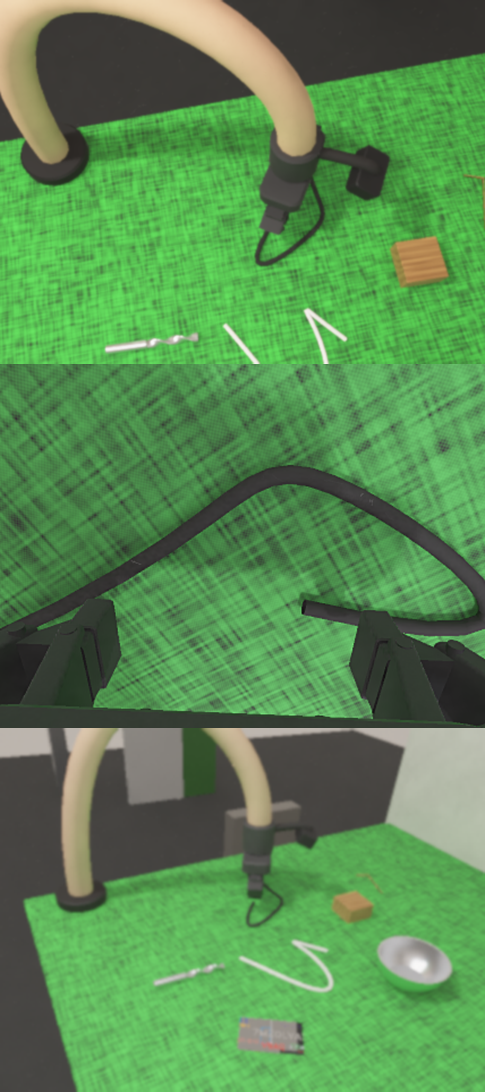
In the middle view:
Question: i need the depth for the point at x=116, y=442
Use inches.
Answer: Approximately 4.8 inches.

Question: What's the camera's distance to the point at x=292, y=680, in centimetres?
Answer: About 16.2 centimetres from the camera.

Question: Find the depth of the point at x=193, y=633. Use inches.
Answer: Looks like 6.0 inches.

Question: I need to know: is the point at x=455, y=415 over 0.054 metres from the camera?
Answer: yes

